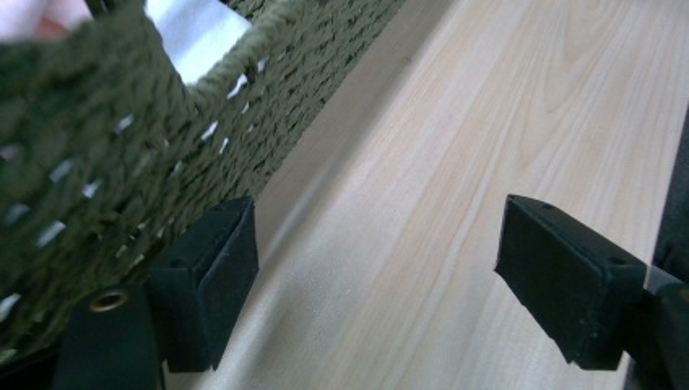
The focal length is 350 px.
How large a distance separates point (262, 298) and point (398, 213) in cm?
6.9

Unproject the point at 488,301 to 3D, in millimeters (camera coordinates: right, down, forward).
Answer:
(61, 45, 150)

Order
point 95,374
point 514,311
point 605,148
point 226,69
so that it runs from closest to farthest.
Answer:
1. point 95,374
2. point 226,69
3. point 514,311
4. point 605,148

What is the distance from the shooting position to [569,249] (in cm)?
7.2

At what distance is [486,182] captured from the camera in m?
0.171

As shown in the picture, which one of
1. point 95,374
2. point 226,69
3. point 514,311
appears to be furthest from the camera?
point 514,311

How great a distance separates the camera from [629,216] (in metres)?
0.173

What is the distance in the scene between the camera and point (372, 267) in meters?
0.149

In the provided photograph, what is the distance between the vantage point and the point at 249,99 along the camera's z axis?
0.107 meters

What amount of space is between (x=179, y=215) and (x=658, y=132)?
9.67 inches

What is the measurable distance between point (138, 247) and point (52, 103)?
0.168 ft

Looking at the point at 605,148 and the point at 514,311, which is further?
the point at 605,148

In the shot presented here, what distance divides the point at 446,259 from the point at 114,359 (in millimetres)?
130

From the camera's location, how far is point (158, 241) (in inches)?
3.37

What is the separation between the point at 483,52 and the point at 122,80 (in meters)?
0.192

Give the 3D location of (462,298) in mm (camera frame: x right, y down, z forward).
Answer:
(50, 44, 149)

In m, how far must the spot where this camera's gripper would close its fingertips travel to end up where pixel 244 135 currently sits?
0.050

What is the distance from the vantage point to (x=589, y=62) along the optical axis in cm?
20.9

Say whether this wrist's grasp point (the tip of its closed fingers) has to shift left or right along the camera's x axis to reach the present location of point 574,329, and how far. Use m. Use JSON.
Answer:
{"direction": "right", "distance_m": 0.038}

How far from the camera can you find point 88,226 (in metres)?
0.076

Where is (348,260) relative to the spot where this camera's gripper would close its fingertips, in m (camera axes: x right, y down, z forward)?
(-0.008, 0.020, 0.036)

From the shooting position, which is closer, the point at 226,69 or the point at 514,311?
the point at 226,69

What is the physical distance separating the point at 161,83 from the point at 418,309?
122 millimetres

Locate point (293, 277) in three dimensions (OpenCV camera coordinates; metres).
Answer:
(-0.021, 0.033, 0.144)

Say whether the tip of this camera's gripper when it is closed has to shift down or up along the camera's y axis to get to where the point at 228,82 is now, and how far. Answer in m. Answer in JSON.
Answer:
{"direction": "up", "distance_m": 0.038}

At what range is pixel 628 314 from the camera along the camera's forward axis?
0.220 feet

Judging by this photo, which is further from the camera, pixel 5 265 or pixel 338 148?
pixel 338 148
